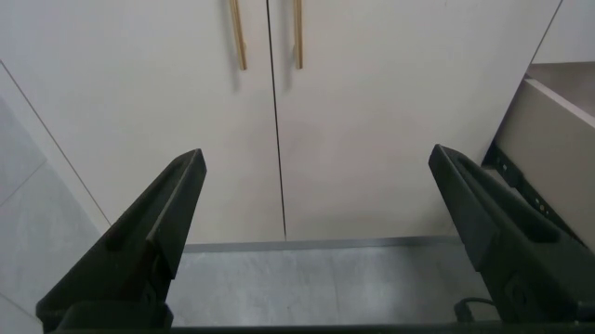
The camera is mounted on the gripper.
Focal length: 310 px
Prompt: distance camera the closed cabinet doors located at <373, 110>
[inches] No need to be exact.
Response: approx. 20 inches

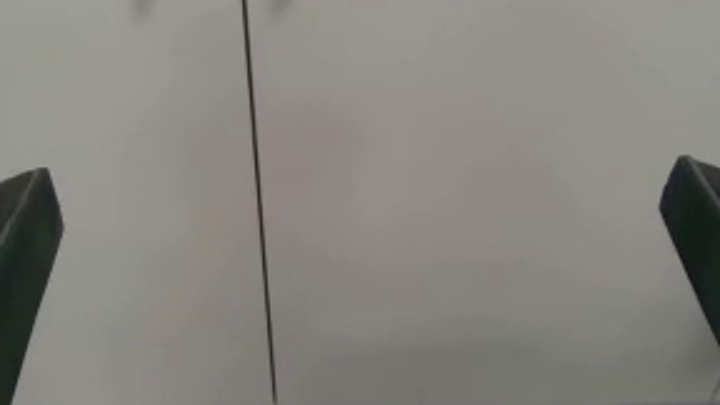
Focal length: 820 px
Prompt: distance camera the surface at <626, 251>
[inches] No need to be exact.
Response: approx. 25 inches

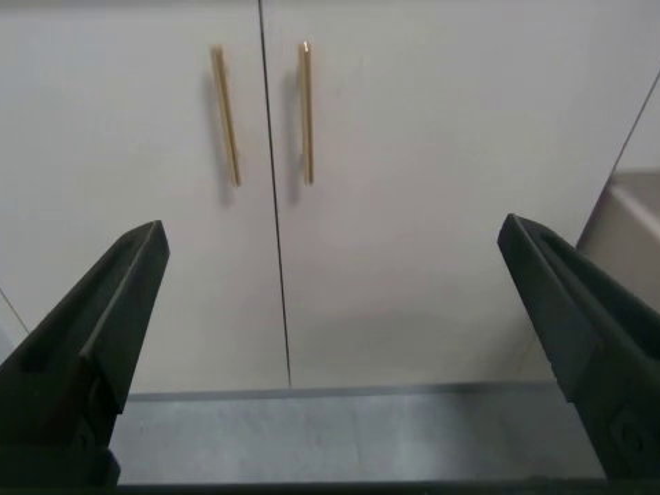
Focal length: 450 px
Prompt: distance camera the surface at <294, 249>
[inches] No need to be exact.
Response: approx. 23 inches

